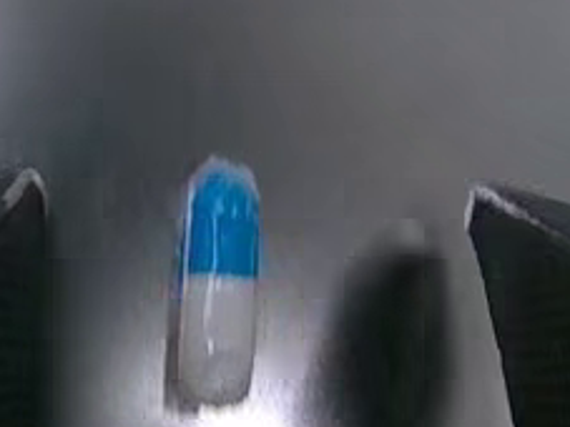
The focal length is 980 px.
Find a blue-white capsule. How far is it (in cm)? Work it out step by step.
Position in the image: (219, 244)
Edge pixels: (212, 406), (223, 160)
Size in the image = √((223 − 212)² + (406 − 160)²) = 246 px
Actual size ≈ 2.8 cm
Depth = focal length × actual size / size in the image = 980 × 2.8 / 246 = 11.2 cm
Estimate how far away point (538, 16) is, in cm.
12.8
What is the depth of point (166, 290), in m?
0.11
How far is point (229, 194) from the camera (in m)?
0.11
